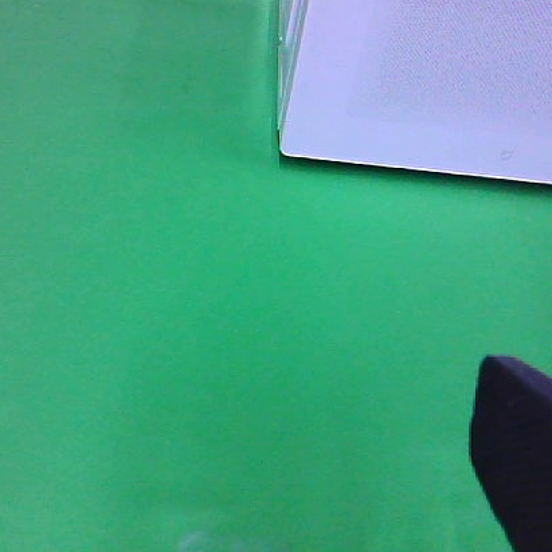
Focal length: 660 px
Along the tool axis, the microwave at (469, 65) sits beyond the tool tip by 37.5 cm.
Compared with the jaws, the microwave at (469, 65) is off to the right.
